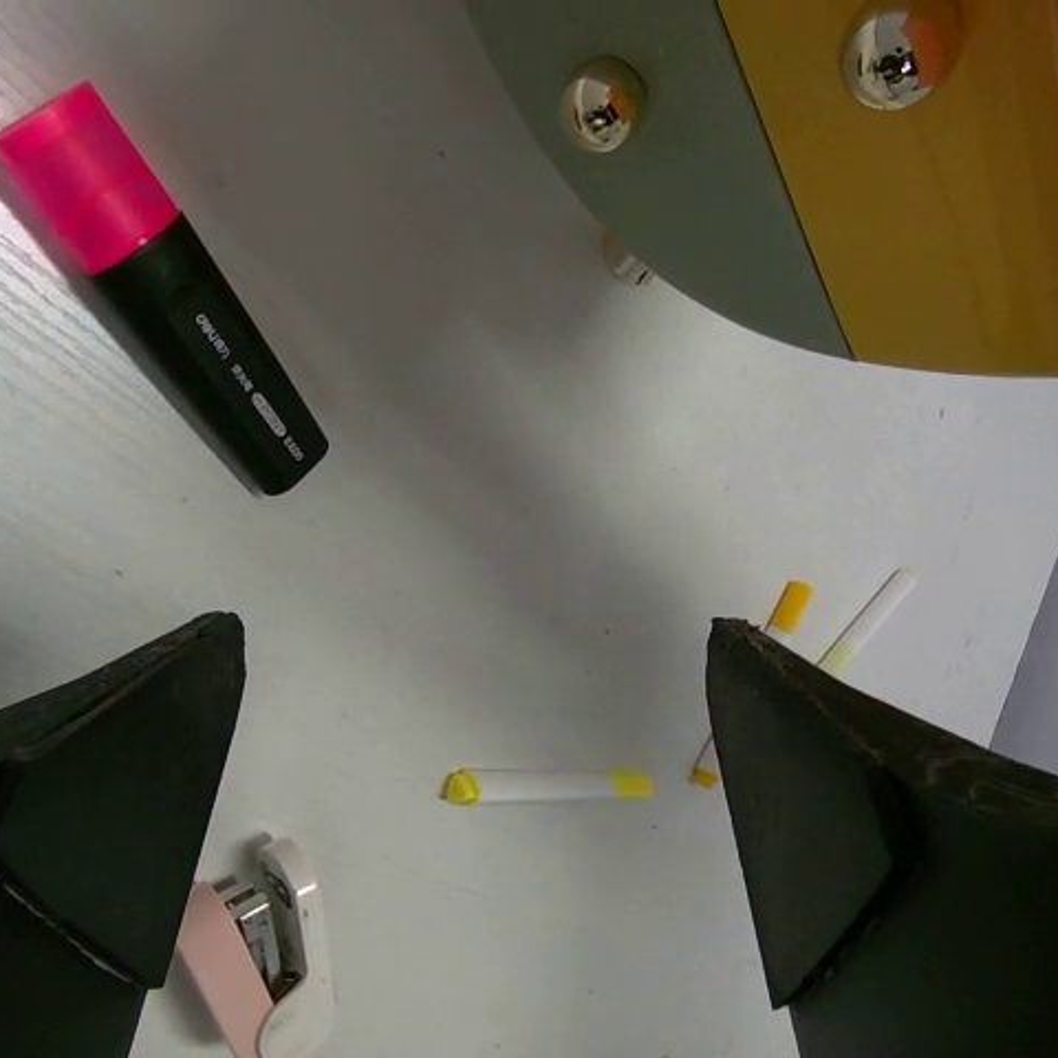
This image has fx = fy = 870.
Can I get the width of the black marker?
The black marker is approximately 2.5 centimetres in width.
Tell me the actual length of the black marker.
A ruler laid along the black marker would read about 10.2 centimetres.
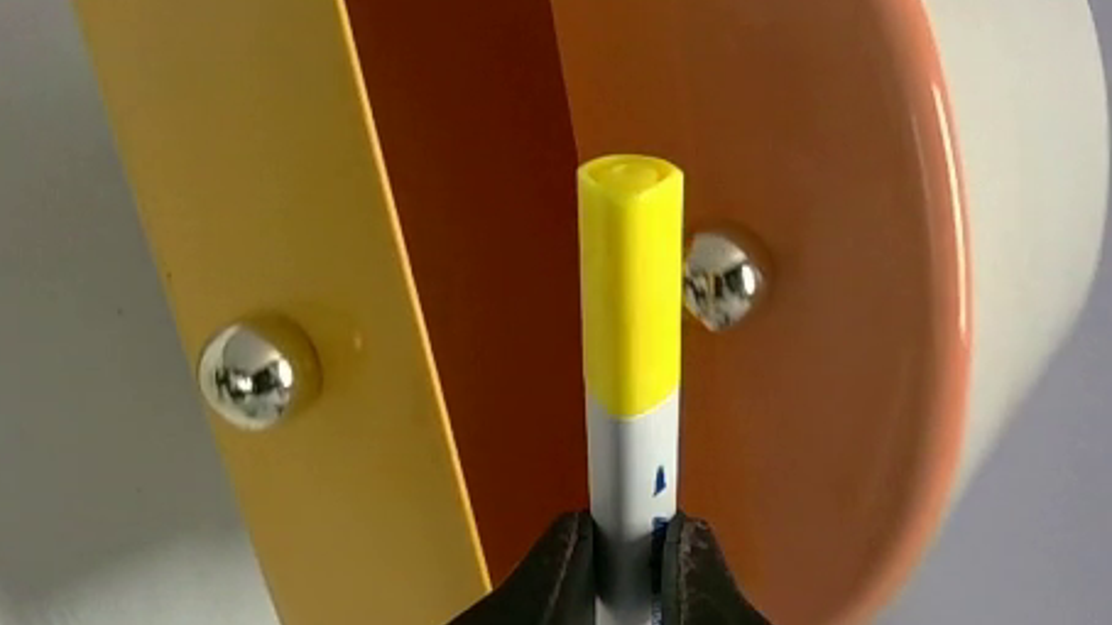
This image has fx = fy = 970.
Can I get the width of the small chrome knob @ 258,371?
The small chrome knob @ 258,371 is approximately 2.2 centimetres in width.
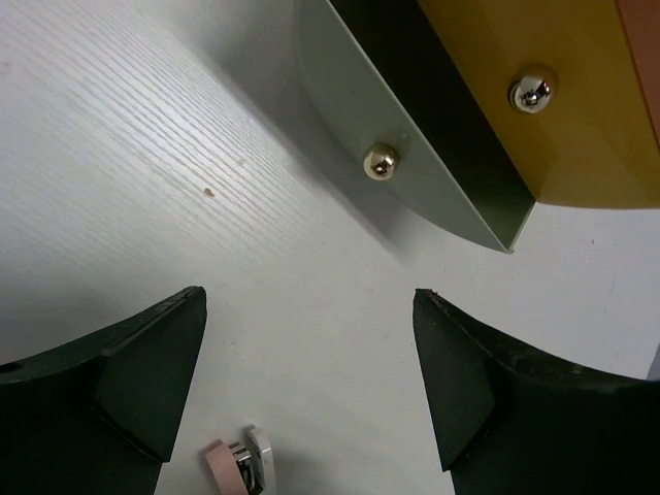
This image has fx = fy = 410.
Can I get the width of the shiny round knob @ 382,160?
The shiny round knob @ 382,160 is approximately 2.1 centimetres in width.
